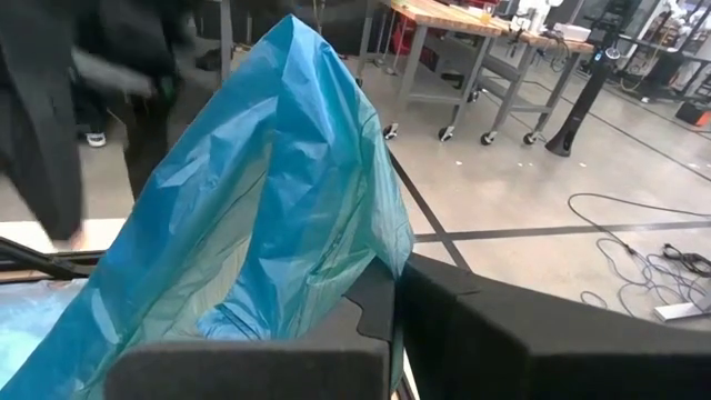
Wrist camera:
For this photo, is point 479,191 or point 557,253 closer to the camera? Answer in JSON.
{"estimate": "point 557,253"}
I want to know how far point 11,359 is from the camera. (Unit: feet) Answer in JSON.
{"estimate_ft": 1.6}
what's the real distance point 639,218 to point 292,228
(Unit: feet) Answer in JSON.
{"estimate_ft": 11.8}
How far away from the viewer does point 424,113 sit, in feet? Answer in JSON.
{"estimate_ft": 12.2}
Is point 639,218 nearer to the point the photo was taken from than point 292,228? Answer in JSON.
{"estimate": false}
